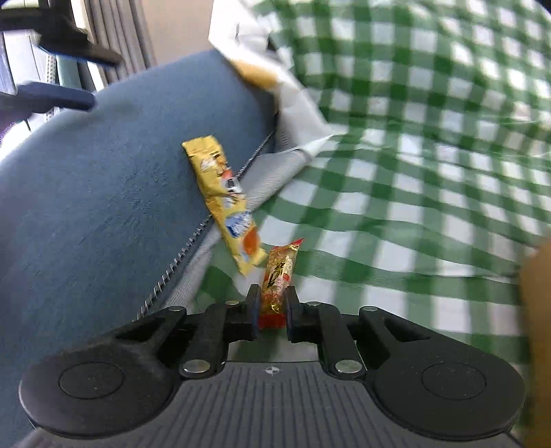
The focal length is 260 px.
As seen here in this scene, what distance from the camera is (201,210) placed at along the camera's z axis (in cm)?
21.7

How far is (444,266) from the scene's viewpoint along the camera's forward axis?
0.652 feet

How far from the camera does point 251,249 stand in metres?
0.214

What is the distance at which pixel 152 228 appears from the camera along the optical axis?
0.163 metres

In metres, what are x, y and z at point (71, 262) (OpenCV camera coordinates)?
(-0.109, 0.017, 0.107)

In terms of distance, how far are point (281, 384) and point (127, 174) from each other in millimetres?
147

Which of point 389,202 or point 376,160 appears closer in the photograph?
point 389,202

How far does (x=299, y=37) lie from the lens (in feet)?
0.932

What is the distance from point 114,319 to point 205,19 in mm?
718

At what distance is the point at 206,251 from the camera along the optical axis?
221mm

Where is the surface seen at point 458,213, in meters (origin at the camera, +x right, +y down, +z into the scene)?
(0.208, -0.019, 0.234)

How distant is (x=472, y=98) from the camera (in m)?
0.254

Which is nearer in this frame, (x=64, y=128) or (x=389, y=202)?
(x=64, y=128)

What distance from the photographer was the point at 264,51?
0.910 ft

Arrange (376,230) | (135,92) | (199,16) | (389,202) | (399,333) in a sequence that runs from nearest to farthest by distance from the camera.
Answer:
(399,333) < (135,92) < (376,230) < (389,202) < (199,16)

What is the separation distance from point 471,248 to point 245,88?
0.294 metres

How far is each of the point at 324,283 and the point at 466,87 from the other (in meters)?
0.345

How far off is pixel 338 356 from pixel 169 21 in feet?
2.768

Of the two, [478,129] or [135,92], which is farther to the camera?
[478,129]

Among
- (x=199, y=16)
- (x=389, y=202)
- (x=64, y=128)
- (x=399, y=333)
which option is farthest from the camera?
(x=199, y=16)

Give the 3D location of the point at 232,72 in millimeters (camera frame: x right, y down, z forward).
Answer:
(-45, -176, 246)

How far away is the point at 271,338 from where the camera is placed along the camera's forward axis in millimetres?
177

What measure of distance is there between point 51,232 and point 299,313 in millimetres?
131
